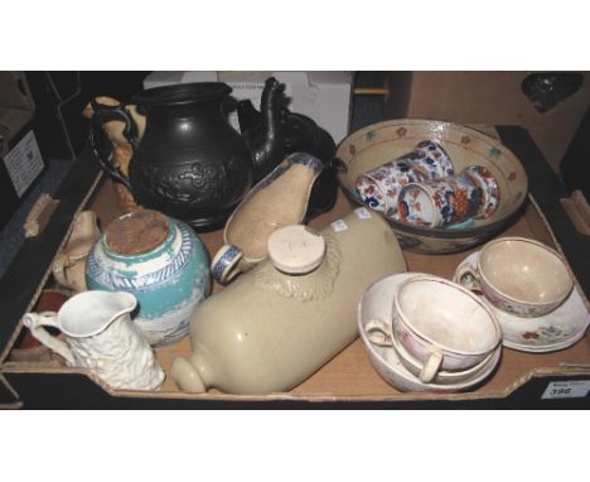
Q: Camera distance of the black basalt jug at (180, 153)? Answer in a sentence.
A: Along the camera's viewing axis, the black basalt jug at (180, 153) is 32.7 in out.
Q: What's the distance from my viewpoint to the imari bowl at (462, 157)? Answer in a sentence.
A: Looking through the camera, the imari bowl at (462, 157) is about 39.6 in away.
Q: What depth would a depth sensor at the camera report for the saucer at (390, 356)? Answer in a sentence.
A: The saucer at (390, 356) lies at roughly 31.8 in from the camera.
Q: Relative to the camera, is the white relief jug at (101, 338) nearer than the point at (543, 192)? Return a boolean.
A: True
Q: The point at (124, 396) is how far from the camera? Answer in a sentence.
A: The range from the camera to the point at (124, 396) is 28.8 in.
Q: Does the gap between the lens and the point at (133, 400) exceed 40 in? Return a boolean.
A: False
